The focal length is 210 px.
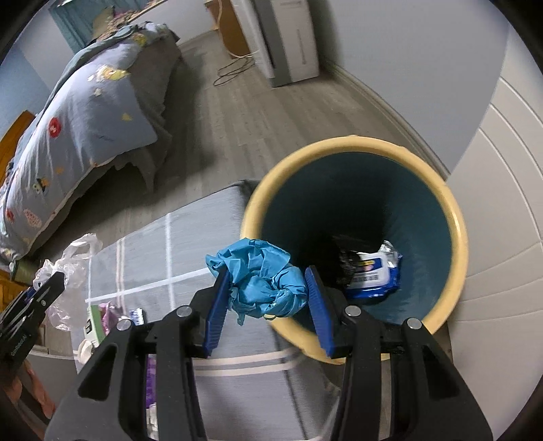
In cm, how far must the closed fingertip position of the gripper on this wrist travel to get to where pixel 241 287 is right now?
2.6

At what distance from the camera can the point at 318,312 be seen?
8.5cm

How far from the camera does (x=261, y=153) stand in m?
0.63

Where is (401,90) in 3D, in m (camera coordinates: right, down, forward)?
(0.372, -0.369, 0.407)

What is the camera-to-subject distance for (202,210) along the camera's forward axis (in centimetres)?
29.0

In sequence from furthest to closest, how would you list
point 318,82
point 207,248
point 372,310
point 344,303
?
point 318,82 > point 372,310 > point 207,248 > point 344,303

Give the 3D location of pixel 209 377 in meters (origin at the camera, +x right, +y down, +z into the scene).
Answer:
(-0.072, 0.188, 0.194)

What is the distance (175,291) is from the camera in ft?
0.83

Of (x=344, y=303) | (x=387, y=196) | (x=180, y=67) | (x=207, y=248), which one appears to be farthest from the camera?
(x=180, y=67)

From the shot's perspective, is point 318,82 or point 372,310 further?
point 318,82

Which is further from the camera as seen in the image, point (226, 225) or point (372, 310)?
point (372, 310)

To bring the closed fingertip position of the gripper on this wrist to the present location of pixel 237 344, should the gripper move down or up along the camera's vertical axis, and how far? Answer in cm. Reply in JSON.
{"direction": "down", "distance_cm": 10.2}

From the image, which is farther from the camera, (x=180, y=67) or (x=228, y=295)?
(x=180, y=67)

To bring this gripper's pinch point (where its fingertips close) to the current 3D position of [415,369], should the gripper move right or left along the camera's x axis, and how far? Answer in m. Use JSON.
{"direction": "right", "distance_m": 0.046}

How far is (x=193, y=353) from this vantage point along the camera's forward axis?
0.06 meters

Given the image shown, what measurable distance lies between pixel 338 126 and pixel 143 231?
625 millimetres

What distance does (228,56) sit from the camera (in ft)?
3.81

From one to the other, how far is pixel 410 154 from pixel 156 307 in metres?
0.40

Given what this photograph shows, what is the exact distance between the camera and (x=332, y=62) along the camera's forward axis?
2.215ft

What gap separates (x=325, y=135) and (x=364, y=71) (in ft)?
0.98

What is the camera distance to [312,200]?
307 mm

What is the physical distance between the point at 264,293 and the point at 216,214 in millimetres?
196

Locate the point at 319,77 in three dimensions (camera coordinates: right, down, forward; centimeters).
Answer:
(22.9, -65.8, 76.1)

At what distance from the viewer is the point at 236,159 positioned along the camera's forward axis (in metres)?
0.64

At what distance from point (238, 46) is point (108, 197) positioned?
1.21 metres

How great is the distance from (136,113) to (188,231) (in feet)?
1.55

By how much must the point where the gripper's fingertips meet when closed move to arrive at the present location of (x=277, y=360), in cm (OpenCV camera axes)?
(0.8, 11.1, 5.7)
